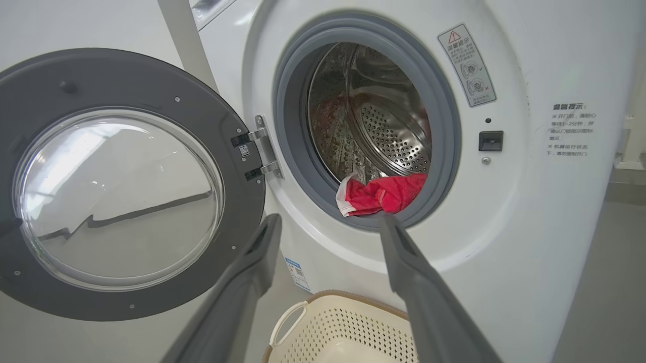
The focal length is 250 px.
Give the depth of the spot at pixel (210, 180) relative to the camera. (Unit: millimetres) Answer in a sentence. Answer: The distance from the camera to the spot at pixel (210, 180) is 437 millimeters.
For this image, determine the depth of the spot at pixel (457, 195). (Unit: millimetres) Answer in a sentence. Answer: Seen from the camera, the spot at pixel (457, 195) lies at a depth of 302 millimeters.
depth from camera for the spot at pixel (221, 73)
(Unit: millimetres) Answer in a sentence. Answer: From the viewpoint of this photo, the spot at pixel (221, 73) is 465 millimeters away.
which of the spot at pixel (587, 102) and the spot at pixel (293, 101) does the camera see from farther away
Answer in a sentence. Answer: Depth comparison of the spot at pixel (587, 102) and the spot at pixel (293, 101): the farther is the spot at pixel (293, 101).
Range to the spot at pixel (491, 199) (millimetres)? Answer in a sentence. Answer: The estimated depth of the spot at pixel (491, 199) from the camera is 276 millimeters.
